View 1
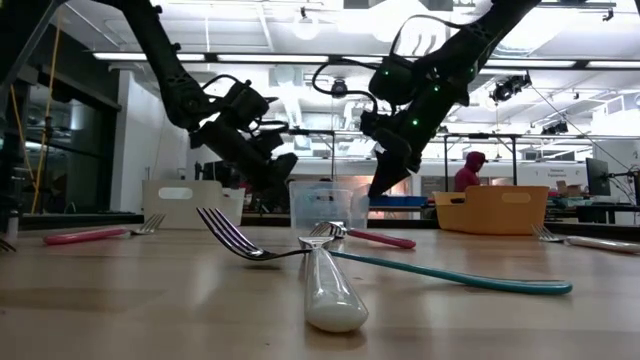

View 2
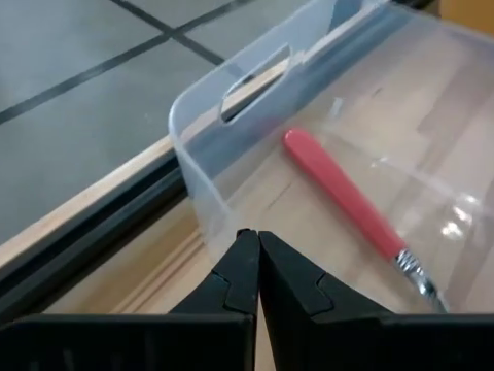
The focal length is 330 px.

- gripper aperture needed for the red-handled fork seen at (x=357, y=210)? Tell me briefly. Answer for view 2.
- 1.4cm or so.
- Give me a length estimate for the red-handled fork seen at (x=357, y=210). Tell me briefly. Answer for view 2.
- Around 12.2cm long.
